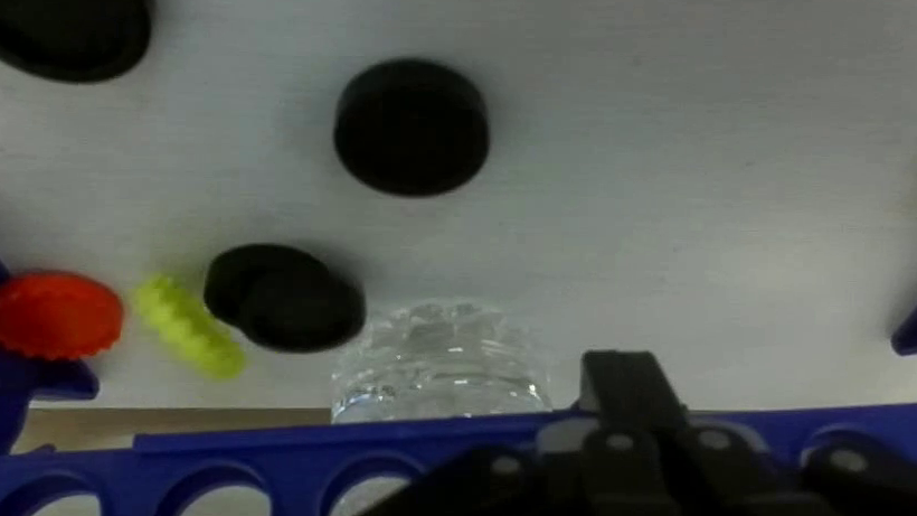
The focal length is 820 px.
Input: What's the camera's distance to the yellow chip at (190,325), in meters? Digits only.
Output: 0.219
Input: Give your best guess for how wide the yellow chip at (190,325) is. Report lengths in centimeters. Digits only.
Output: 1.5
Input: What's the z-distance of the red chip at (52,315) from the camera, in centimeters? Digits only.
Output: 20.7
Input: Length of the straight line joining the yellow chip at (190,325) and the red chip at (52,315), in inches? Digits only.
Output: 1.3
